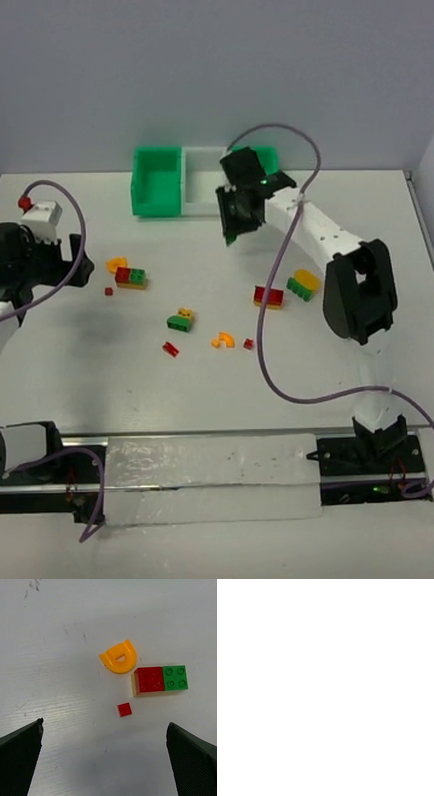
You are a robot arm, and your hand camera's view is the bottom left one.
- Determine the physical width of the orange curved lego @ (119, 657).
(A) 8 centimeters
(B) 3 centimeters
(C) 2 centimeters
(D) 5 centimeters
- (D)
